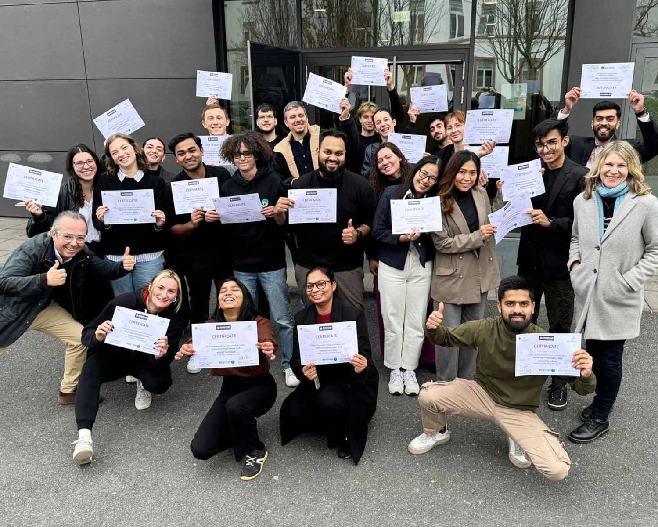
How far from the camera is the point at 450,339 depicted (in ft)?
11.6

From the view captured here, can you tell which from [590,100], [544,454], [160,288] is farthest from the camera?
[590,100]

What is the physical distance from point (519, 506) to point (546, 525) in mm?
179

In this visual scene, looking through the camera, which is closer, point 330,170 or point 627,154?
point 627,154

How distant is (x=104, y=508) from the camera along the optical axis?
321 centimetres

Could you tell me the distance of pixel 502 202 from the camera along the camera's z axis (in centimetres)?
437

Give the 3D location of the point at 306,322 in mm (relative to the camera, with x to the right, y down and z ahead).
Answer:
(-153, 403, 3783)

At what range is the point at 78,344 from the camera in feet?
14.1

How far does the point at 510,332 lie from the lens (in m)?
3.36

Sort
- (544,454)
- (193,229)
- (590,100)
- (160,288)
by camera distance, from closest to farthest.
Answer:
(544,454) → (160,288) → (193,229) → (590,100)

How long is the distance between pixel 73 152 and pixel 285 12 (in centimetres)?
543

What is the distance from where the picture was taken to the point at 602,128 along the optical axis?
4477 millimetres

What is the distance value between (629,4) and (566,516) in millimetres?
6551

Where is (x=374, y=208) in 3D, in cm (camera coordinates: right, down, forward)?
(37, -44, 444)

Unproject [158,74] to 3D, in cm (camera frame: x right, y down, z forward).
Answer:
(-271, -300, 881)

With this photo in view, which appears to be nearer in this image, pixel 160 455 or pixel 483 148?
pixel 160 455

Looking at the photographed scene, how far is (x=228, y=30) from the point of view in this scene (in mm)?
8758

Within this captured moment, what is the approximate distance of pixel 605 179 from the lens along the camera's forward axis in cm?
346

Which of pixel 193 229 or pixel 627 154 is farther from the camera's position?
pixel 193 229

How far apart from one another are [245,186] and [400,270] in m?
1.40

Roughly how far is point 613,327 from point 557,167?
49.4 inches

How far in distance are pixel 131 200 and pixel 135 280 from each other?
0.71 metres

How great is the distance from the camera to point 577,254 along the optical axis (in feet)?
12.1
